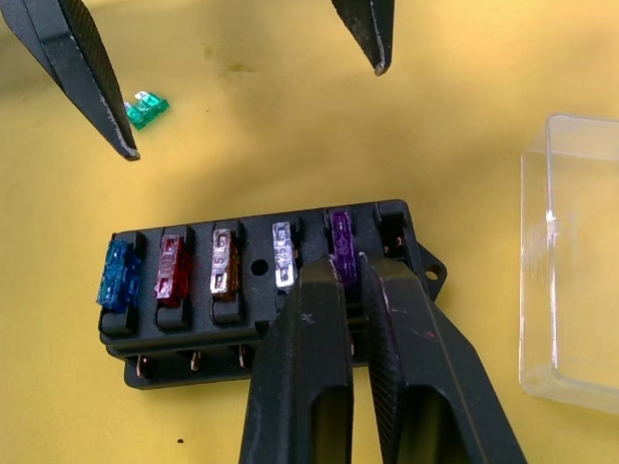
Note to self: check how much farther point (283,133) is from the camera than point (400,212). (Unit: centimetres) Number only.
4.3
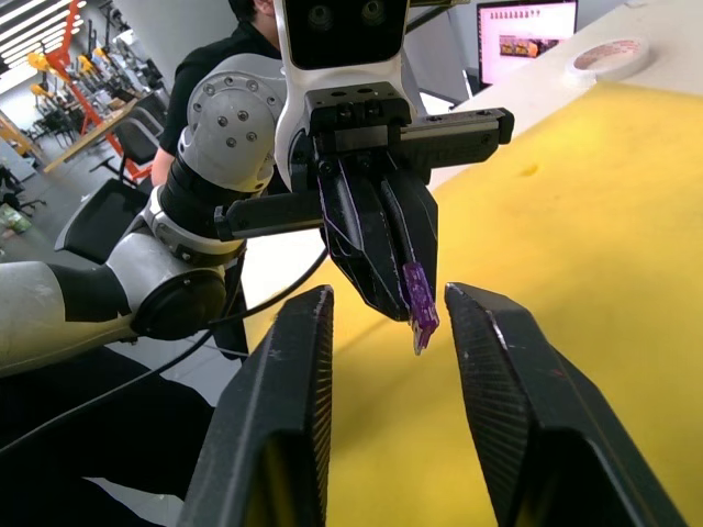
Note to self: check how much farther point (589,44) is from the camera than the translucent purple plastic fuse at (419,307). (Unit: centimetres) Number only.
49.9
